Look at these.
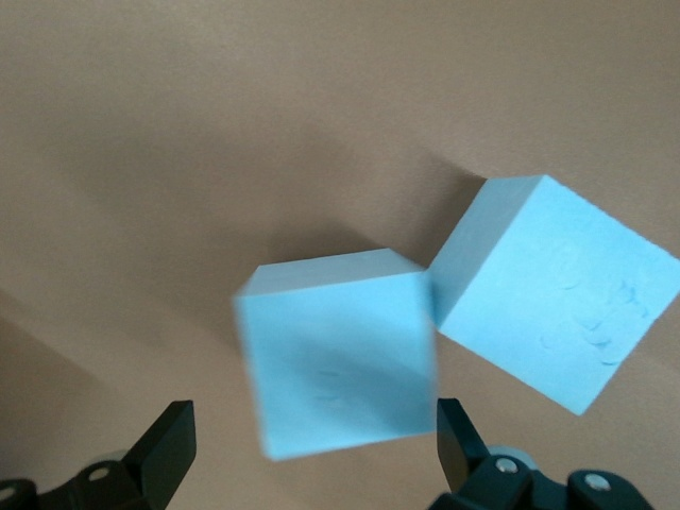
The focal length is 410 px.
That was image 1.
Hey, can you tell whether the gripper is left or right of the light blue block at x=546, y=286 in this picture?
Left

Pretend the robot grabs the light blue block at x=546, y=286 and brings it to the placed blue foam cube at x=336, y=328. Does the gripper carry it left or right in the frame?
Left

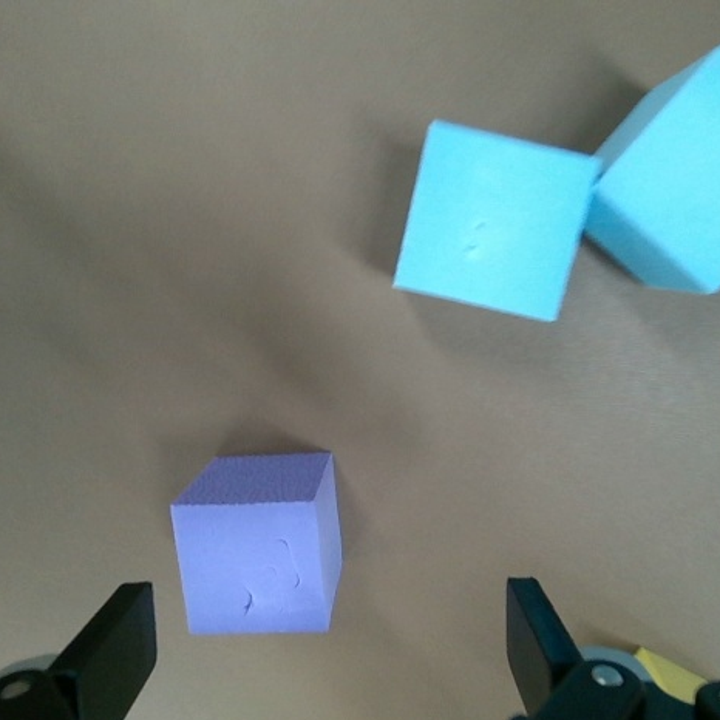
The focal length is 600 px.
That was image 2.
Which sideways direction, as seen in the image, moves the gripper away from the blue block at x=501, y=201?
Left

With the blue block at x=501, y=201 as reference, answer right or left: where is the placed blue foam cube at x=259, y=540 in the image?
Left

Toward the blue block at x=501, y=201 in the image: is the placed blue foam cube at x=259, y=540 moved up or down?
Up

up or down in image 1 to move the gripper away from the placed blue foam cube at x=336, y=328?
Down

